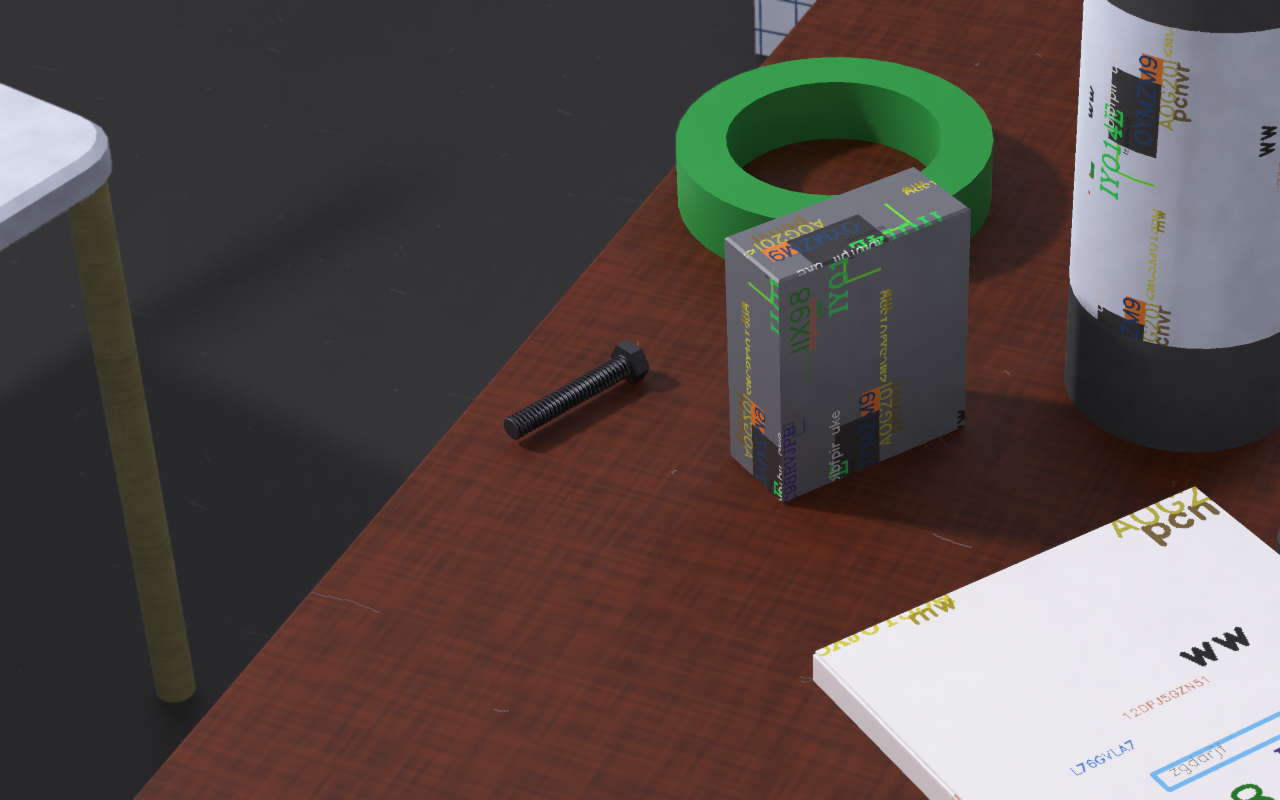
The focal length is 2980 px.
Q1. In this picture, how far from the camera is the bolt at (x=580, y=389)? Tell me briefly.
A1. 96.1 cm.

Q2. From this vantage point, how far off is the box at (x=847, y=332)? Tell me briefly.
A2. It's 89.9 cm away.

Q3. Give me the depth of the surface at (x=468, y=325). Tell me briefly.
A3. Maybe 249.5 cm.

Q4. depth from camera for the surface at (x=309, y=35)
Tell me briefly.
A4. 290.3 cm, roughly.

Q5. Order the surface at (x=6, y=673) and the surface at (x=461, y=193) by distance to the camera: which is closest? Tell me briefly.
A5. That's the surface at (x=6, y=673).

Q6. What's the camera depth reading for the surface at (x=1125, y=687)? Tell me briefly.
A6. Around 83.3 cm.

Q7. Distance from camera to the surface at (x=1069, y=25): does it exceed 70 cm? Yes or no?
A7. yes

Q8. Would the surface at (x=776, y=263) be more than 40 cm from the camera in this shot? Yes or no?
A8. yes

